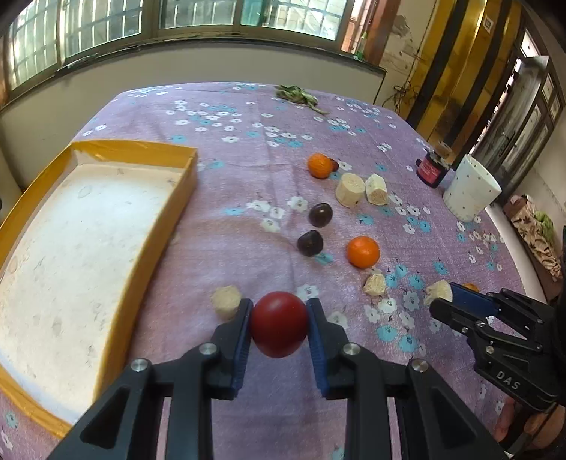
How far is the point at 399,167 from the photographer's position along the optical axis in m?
0.41

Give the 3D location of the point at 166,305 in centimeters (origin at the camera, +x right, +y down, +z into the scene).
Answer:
(-9.9, 6.3, 17.0)

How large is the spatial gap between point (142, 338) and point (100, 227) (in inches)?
5.41

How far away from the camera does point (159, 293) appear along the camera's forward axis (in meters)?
0.18

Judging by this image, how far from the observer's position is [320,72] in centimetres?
109.5

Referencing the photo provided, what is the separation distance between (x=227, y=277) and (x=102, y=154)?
0.869ft

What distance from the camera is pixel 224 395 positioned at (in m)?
0.06

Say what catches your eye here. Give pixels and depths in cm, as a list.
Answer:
- white dotted cup (471,191): 30.5 cm
- dark jar (431,171): 37.7 cm
- yellow box (162,227): 18.6 cm
- red round fruit (279,323): 9.7 cm
- white bare floor (79,257): 16.9 cm

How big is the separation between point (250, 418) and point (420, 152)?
2.070 feet

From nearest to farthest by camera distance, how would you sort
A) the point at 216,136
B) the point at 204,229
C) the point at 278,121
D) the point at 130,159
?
1. the point at 204,229
2. the point at 130,159
3. the point at 216,136
4. the point at 278,121

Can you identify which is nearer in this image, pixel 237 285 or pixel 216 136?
pixel 237 285

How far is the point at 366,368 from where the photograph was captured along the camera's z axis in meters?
0.07

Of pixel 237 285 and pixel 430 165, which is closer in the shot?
pixel 237 285

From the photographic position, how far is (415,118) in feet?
4.00

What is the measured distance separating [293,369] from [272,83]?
1331 millimetres

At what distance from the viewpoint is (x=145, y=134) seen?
0.33 metres

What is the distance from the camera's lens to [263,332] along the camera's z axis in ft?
0.32

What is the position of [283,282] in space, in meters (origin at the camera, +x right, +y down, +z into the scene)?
(0.001, 0.048, 0.206)
